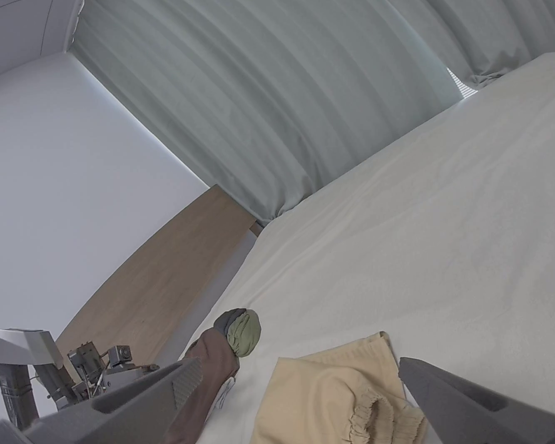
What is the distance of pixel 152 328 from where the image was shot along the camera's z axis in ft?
2.767

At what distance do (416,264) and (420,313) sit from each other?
9.8 centimetres

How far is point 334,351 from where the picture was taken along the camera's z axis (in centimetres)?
28.7

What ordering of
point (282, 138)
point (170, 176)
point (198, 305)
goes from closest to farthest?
point (198, 305)
point (282, 138)
point (170, 176)

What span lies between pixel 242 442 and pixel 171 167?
1.590m

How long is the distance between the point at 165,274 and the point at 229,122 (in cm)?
93.1

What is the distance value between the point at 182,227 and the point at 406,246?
3.843ft

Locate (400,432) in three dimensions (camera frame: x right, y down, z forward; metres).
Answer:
(0.124, 0.213, 0.134)

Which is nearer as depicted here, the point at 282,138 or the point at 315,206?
the point at 315,206

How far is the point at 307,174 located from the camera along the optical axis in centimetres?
125.6

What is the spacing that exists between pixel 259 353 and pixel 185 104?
145.5 centimetres

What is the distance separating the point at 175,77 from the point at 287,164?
2.988 feet

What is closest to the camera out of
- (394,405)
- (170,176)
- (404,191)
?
(394,405)

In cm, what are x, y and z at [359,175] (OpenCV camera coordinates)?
(36.0, -21.1, 91.4)

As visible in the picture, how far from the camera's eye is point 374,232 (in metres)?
0.482

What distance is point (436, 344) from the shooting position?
0.185 metres

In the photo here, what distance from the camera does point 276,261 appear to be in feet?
2.729

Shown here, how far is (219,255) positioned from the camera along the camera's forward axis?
126.6cm

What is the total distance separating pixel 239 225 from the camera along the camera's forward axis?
1472mm

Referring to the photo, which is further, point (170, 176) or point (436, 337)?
point (170, 176)

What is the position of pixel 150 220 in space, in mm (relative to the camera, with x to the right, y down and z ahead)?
(-751, -24, 1198)

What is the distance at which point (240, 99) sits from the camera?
1.151 metres

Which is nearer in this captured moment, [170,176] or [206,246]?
[206,246]
